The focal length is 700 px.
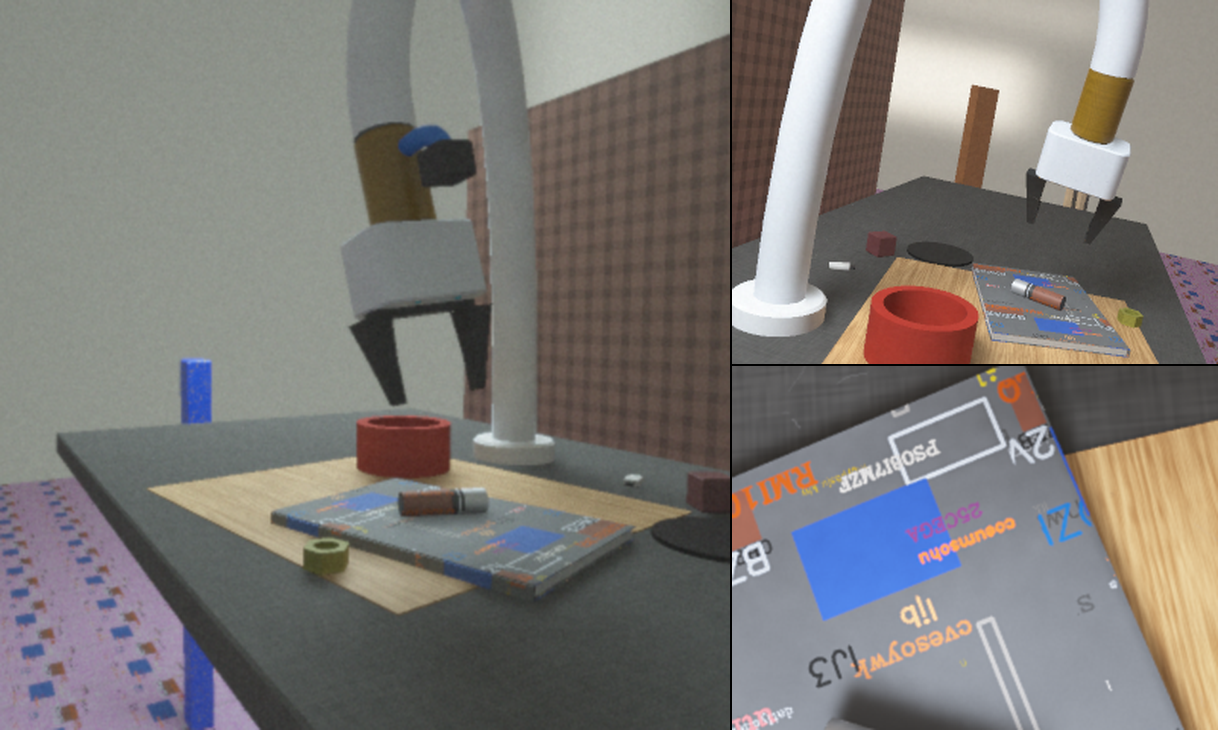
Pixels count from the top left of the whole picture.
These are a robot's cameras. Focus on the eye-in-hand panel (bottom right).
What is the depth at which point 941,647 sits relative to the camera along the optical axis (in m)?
0.229

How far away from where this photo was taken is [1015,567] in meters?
0.232

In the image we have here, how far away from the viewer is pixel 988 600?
9.09 inches

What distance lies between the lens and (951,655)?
0.229 meters

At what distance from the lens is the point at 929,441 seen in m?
0.239

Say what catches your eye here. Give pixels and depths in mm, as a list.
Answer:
- book (914, 617): 231 mm

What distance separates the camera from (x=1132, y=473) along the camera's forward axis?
0.245 m

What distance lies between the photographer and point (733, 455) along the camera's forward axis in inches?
9.94
